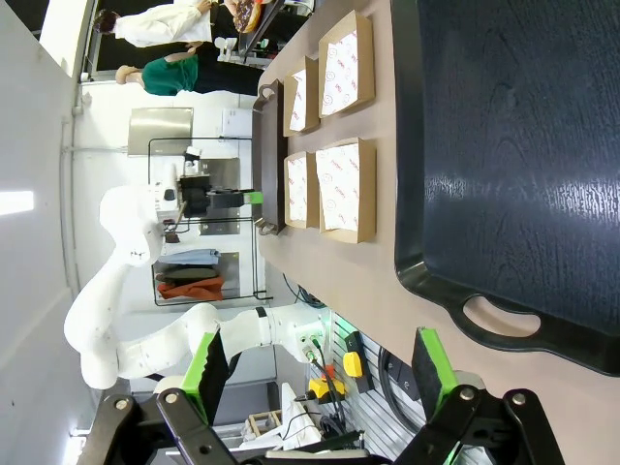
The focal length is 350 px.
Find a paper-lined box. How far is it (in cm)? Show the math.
Pixel: (345, 164)
Opposite edges: (345, 140), (345, 241)
Apparent span = 241 − 140 = 101 px
Physical span ≈ 14.8 cm
Distance from the camera = focal length × physical span / apparent span = 350 × 14.8 / 101 = 51.3 cm
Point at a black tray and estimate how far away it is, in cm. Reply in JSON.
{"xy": [509, 217], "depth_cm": 26.4}
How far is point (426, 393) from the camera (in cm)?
11.5
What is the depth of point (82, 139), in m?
3.308
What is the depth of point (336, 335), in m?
0.920
